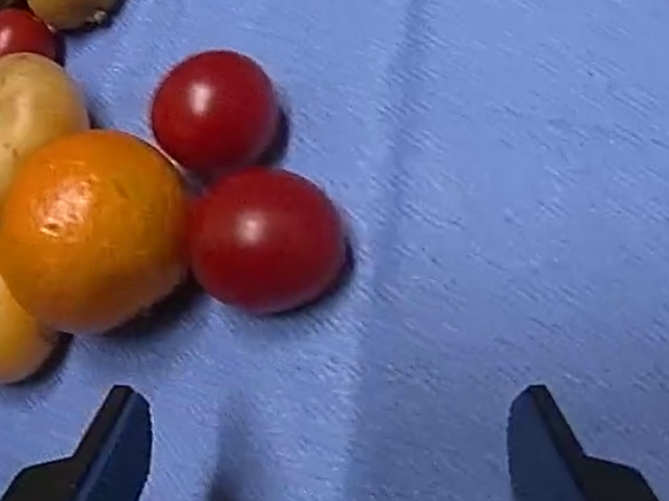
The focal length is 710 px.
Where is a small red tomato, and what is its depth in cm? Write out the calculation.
Location: (264, 238)
Opposite edges: (187, 240), (345, 240)
Size in pixels = 345 - 187 = 158 px
Physical size ~ 3.3 cm
Distance = focal length * physical size / size in pixels = 710 * 3.3 / 158 = 14.8 cm
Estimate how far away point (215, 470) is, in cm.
15.3
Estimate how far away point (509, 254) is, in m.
0.15
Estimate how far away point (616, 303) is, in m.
0.14
